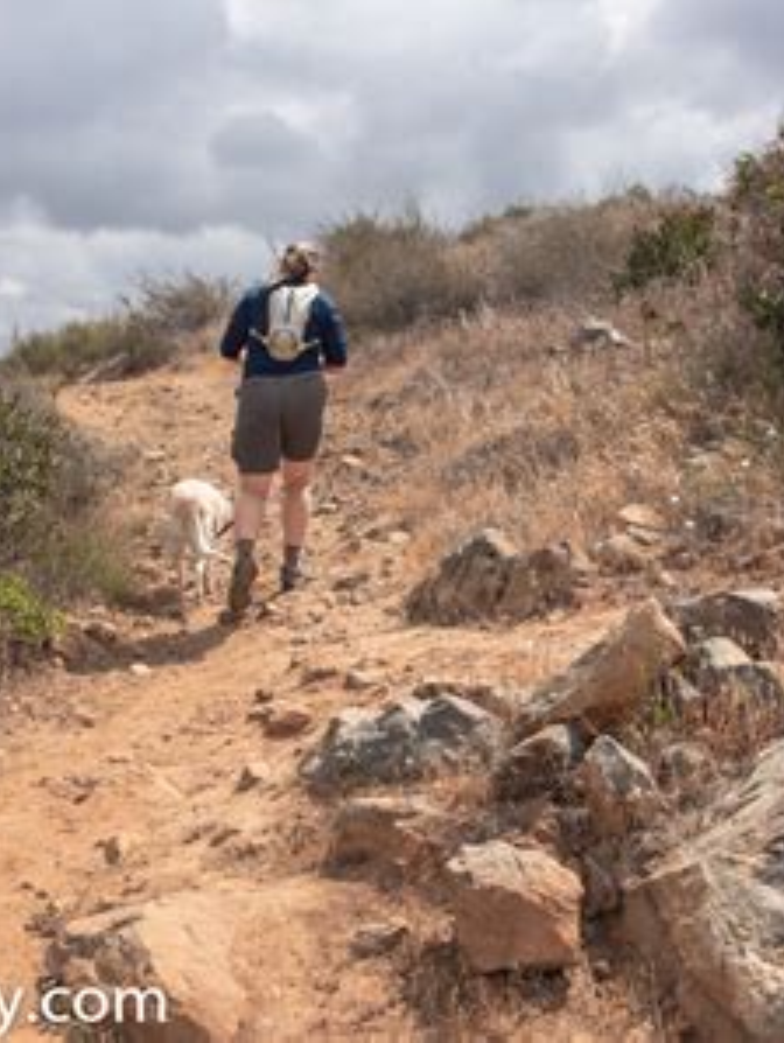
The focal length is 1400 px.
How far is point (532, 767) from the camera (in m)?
4.211
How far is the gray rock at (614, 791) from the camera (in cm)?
395.7
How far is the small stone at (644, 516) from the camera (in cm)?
651.6
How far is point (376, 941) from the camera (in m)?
3.886
